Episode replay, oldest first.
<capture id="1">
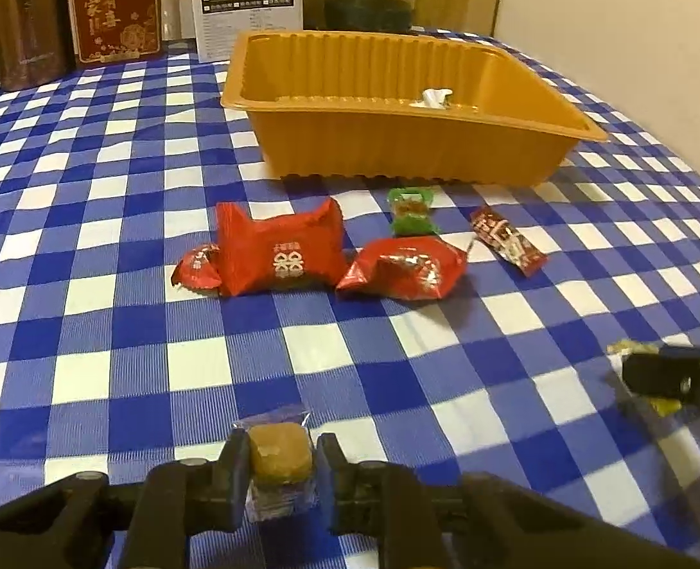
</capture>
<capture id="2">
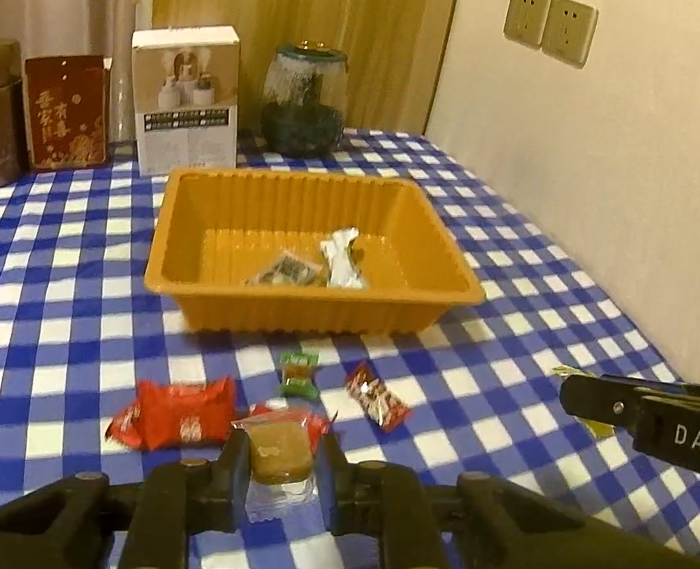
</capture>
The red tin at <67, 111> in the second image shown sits 509 mm from the camera.
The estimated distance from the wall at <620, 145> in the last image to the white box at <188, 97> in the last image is 541 mm.
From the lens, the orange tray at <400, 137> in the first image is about 302 mm away.
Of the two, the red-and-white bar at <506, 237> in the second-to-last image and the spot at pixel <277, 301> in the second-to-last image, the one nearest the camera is the spot at pixel <277, 301> in the second-to-last image.
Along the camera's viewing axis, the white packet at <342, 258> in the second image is 458 mm out.
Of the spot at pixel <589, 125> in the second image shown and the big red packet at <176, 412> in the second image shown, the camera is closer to the big red packet at <176, 412> in the second image shown.
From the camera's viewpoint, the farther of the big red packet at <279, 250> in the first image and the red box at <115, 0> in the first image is the red box.
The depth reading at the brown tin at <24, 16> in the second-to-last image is 400 mm.
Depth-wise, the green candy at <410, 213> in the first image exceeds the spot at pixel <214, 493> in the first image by 193 mm.
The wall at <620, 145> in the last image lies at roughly 519 mm from the camera.
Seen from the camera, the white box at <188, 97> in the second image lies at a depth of 539 mm.
